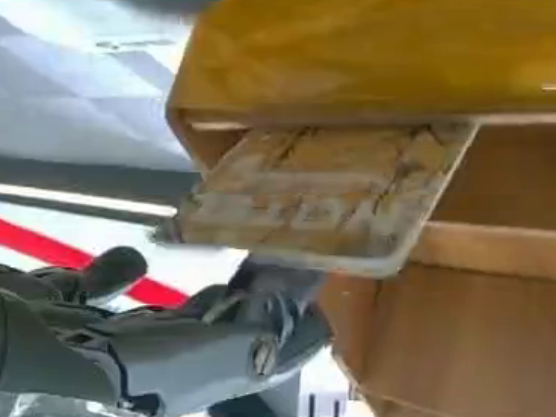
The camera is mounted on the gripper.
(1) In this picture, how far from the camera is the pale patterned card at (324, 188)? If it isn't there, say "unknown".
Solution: 12.7 cm
